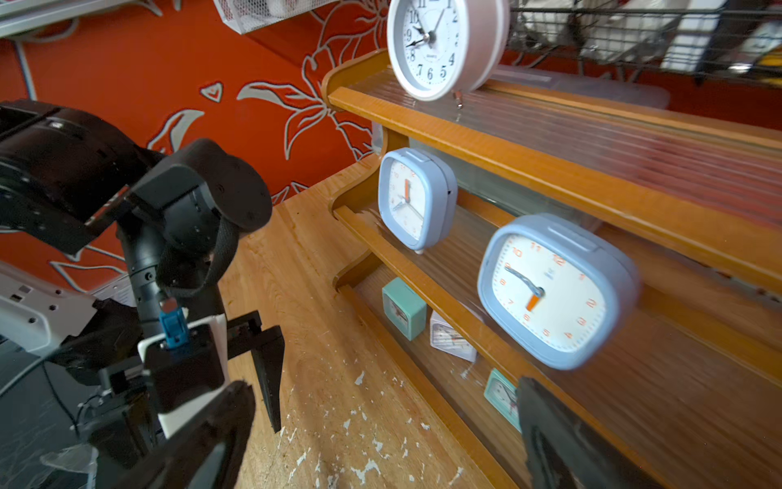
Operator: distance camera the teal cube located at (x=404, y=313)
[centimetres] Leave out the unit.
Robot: 36.1
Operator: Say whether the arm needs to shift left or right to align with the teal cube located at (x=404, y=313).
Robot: right
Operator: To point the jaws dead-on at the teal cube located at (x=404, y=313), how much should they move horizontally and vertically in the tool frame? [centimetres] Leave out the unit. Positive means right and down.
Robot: (2.6, 15.6)
